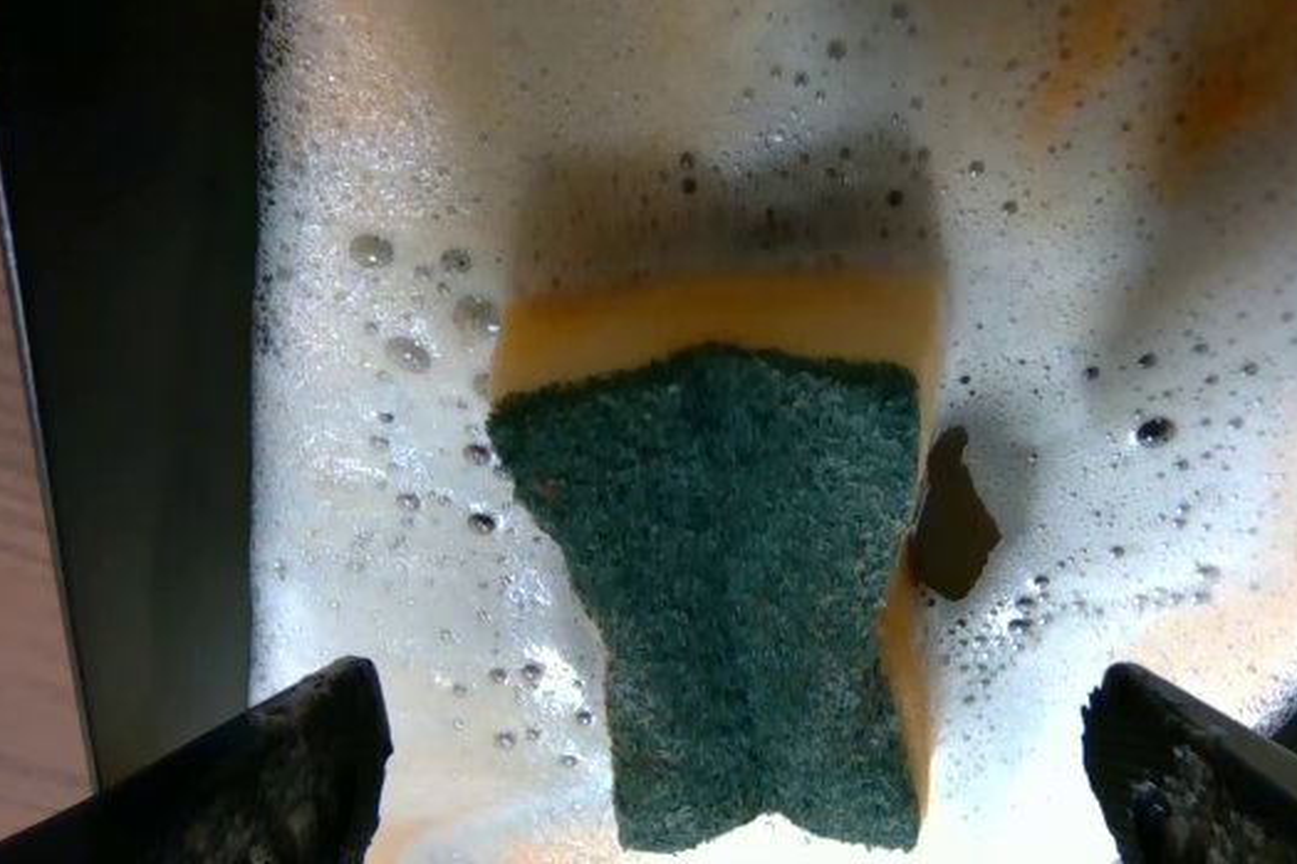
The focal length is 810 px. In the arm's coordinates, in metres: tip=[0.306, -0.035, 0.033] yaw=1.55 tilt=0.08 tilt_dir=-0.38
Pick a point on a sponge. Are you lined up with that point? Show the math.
Sponge: pixel (711, 404)
Going straight down, the gripper lands at: (730, 640)
Error right in the image: about -0.003 m
Error up in the image: about 0.033 m
Image right, in the arm's axes = (cos(yaw), sin(yaw)) = (cos(1.55), sin(1.55)) = (0.021, 1.000)
Image up, in the arm's axes = (-sin(yaw), cos(yaw)) = (-1.000, 0.021)
Move = error right * image right + error up * image up = -0.003 * (0.021, 1.000) + 0.033 * (-1.000, 0.021) = (-0.033, -0.002) m
Target = tip + move = (0.306, -0.035) + (-0.033, -0.002) = (0.273, -0.037) m
Distance to move = sqrt((-0.033)^2 + (-0.002)^2) = 0.033 m
Lined up (within 0.02 m)? 0.033 >= 0.02, so no
